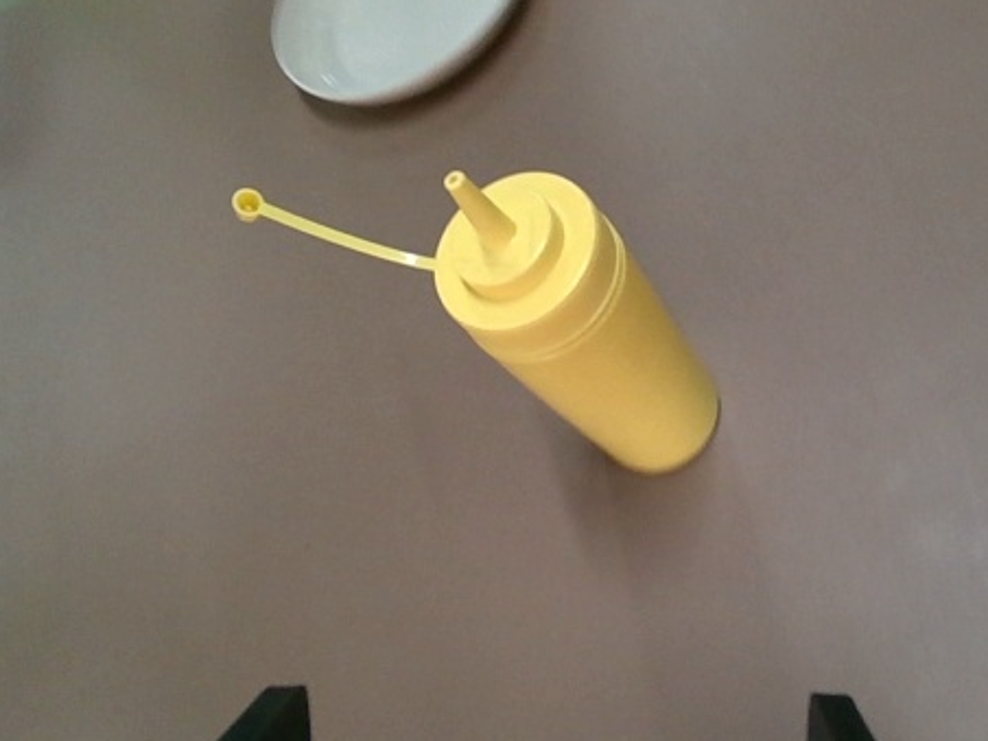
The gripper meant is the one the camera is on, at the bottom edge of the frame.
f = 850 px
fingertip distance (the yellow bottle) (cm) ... 15
